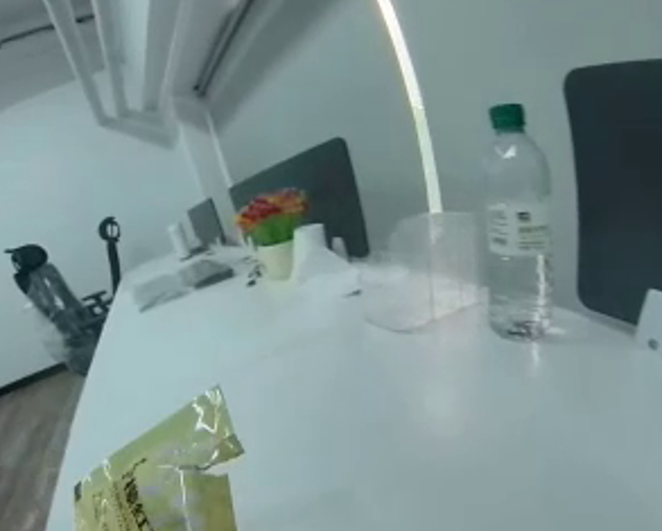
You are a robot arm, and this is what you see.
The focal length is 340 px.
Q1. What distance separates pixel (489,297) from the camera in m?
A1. 0.38 m

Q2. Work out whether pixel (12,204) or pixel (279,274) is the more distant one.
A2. pixel (12,204)

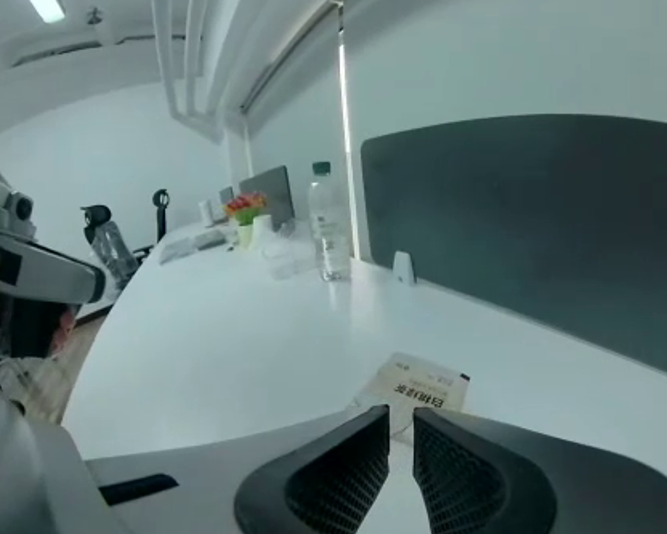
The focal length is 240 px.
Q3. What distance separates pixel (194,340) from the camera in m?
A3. 0.35 m

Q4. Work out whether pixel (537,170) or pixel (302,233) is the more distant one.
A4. pixel (302,233)

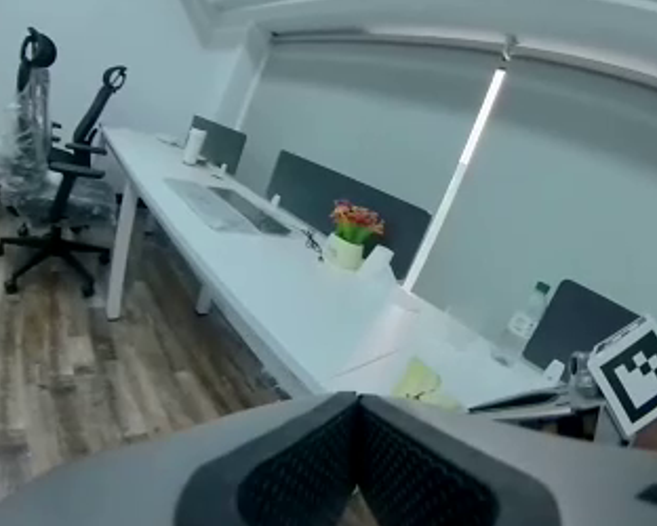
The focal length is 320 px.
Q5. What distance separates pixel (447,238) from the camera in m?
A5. 1.19 m

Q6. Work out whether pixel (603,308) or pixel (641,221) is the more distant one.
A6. pixel (641,221)

